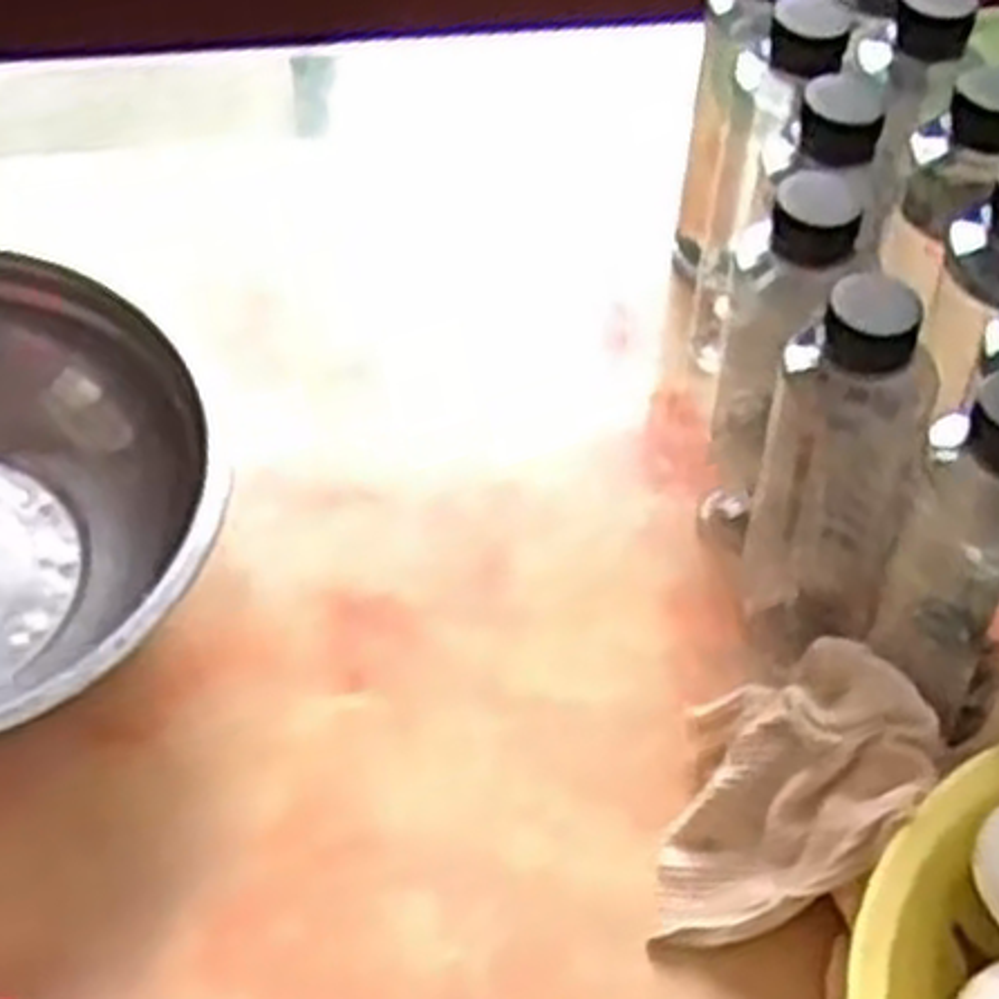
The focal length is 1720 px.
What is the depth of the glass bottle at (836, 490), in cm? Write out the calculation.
Edge pixels: (875, 270), (787, 663)
Actual size ≈ 14.9 cm
Size in the image = √((875 - 787)² + (663 - 270)²) = 403 px
Distance = focal length · actual size / size in the image = 1720 · 14.9 / 403 = 63.6 cm
